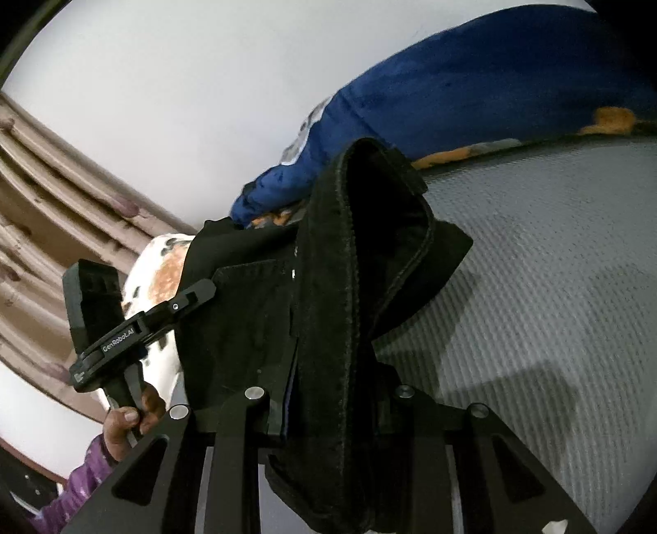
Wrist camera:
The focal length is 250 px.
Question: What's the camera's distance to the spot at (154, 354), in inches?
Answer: 18.0

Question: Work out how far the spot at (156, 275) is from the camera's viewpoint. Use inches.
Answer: 21.9

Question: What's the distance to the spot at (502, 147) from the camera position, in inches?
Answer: 6.1

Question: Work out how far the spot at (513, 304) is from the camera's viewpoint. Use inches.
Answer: 4.4

